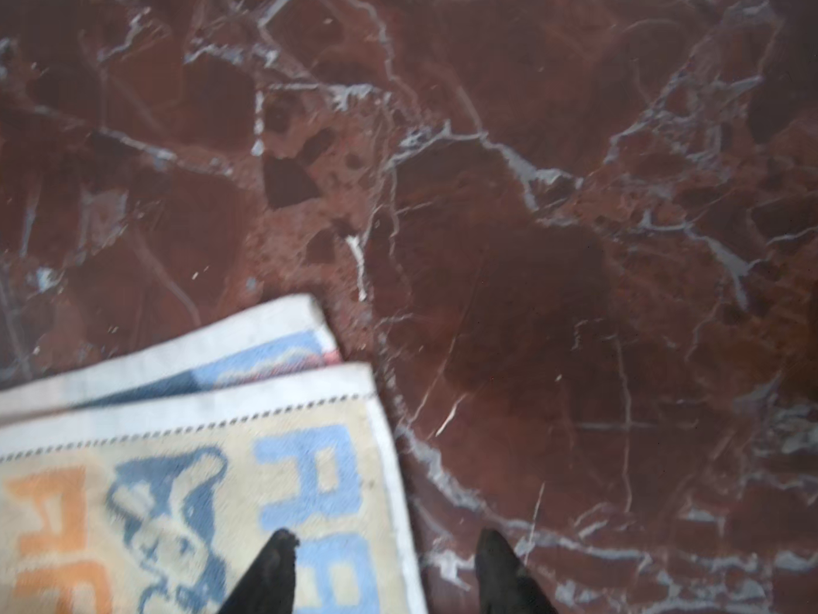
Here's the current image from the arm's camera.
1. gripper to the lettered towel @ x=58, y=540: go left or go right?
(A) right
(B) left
(B) left
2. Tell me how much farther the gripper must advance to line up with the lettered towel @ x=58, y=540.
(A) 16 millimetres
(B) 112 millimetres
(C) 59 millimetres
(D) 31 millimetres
(C) 59 millimetres
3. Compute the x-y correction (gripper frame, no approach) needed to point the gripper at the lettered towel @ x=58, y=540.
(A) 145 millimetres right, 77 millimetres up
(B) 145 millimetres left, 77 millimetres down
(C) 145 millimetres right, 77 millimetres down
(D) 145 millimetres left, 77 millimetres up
(B) 145 millimetres left, 77 millimetres down
